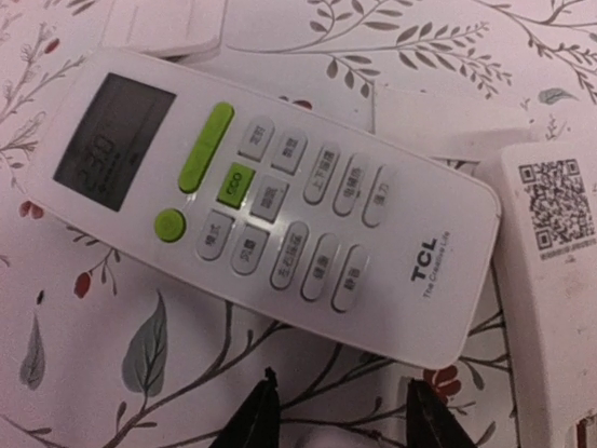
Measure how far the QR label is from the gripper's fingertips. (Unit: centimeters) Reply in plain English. Around 8.3 centimeters, I'd say.
